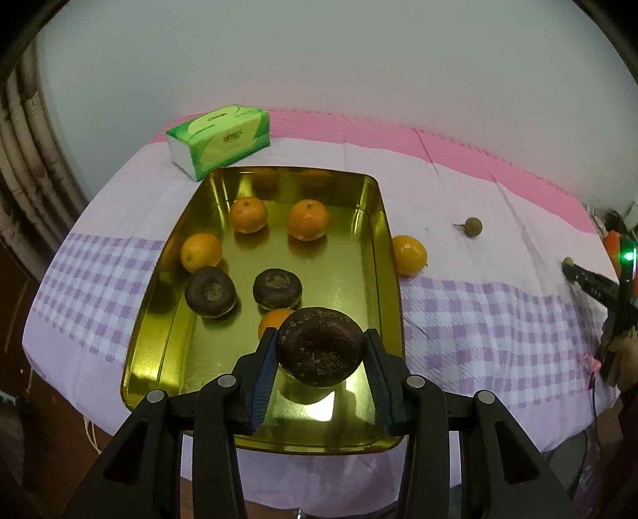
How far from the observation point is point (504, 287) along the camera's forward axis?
223mm

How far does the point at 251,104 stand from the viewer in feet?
1.430

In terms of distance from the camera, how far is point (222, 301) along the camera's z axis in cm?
17.5

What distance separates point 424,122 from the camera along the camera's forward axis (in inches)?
16.89

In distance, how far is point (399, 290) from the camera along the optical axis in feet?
0.512

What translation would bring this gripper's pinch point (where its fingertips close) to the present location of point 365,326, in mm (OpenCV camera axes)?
(37, 11, 62)

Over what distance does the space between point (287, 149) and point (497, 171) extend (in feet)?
1.441

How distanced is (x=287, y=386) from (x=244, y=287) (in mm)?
92

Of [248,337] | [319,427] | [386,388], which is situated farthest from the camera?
[248,337]

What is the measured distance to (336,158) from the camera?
13.14 inches

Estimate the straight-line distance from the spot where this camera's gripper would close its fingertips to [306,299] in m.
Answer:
0.075

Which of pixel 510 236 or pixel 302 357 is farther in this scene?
pixel 510 236

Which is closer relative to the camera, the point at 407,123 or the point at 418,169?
the point at 418,169

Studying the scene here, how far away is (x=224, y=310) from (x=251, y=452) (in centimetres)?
10.9

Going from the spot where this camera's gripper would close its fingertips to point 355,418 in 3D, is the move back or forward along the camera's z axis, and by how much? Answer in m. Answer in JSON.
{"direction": "forward", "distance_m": 0.020}

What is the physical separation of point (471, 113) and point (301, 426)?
2.018 feet

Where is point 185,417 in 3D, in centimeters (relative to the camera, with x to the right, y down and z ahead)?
(-4.4, 4.8, 6.1)

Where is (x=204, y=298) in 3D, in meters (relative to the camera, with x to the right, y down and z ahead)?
(-0.086, 0.021, 0.169)

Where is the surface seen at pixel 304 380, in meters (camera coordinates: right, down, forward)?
(-0.007, 0.051, 0.106)

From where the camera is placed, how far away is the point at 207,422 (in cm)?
5.4

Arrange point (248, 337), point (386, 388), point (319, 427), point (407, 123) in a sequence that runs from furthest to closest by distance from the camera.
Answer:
point (407, 123) > point (248, 337) > point (319, 427) > point (386, 388)

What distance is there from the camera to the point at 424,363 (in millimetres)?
175

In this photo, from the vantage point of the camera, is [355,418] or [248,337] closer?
[355,418]

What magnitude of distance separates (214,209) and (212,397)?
0.729 ft

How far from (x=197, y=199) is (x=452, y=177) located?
1.223 feet

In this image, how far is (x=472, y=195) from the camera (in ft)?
1.059

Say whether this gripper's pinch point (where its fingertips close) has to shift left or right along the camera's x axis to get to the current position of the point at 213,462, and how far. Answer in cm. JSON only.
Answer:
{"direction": "left", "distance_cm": 2.5}
